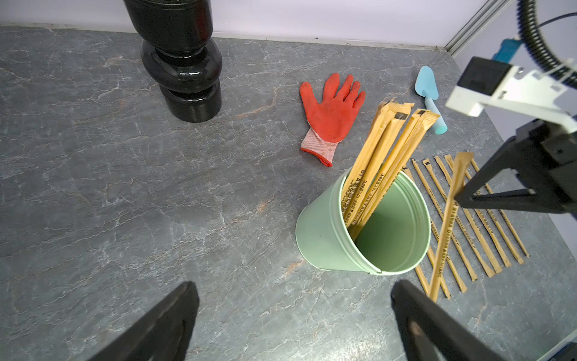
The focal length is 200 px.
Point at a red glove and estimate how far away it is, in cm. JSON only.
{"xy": [331, 115], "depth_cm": 41.8}
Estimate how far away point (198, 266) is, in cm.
28.0
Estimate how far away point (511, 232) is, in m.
0.442
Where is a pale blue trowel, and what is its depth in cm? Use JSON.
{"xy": [425, 85], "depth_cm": 53.0}
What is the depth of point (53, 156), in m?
0.285
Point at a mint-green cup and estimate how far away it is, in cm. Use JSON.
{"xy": [331, 253], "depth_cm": 22.1}
